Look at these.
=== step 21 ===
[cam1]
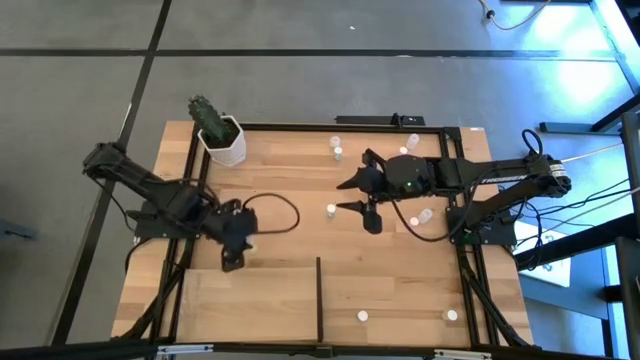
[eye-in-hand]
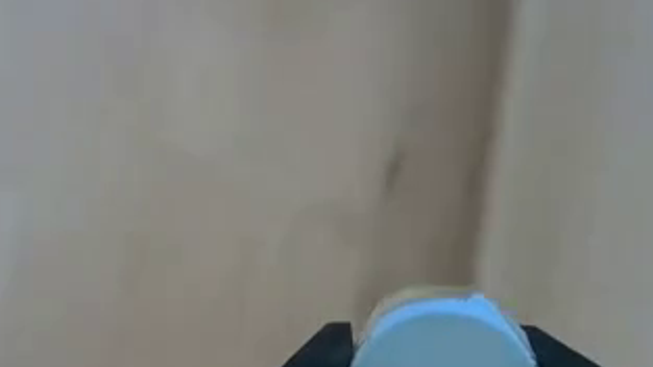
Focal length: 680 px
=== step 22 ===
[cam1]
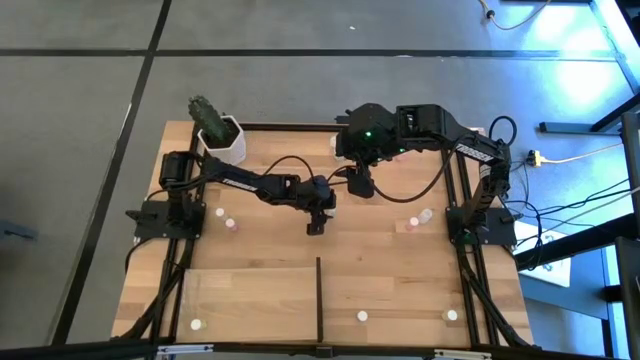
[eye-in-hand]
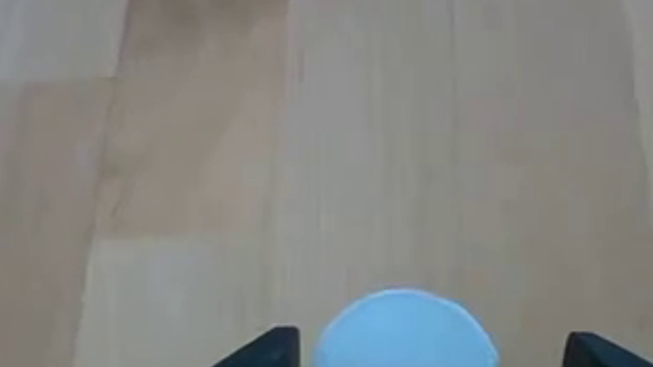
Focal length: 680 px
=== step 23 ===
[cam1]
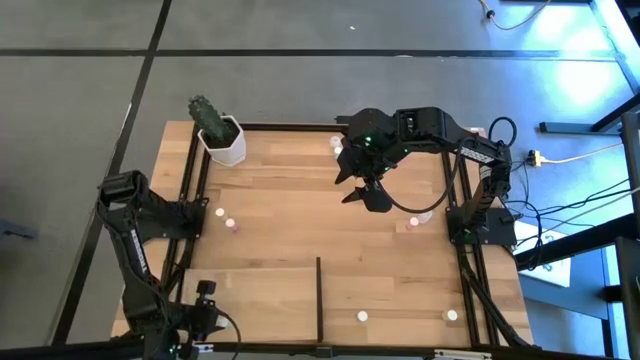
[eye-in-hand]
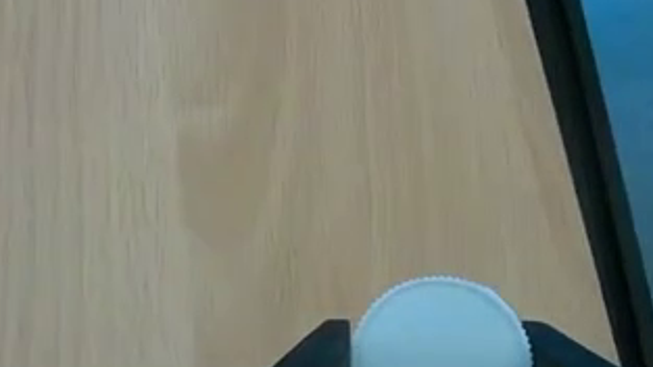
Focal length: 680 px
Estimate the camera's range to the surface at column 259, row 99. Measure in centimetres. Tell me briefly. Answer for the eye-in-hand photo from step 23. It's roughly 19.6 centimetres from the lens.
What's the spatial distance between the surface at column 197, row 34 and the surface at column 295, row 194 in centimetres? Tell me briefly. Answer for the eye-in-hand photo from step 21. Estimated: 7.9 centimetres.
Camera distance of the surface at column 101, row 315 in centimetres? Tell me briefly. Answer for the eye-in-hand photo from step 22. The surface at column 101, row 315 sits about 16.9 centimetres away.
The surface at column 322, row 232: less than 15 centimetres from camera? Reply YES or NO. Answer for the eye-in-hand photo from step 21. NO
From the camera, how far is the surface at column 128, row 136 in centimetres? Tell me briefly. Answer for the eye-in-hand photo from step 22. Estimated at 19.0 centimetres.
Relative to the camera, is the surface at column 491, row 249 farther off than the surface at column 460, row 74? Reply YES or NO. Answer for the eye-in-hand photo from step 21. NO
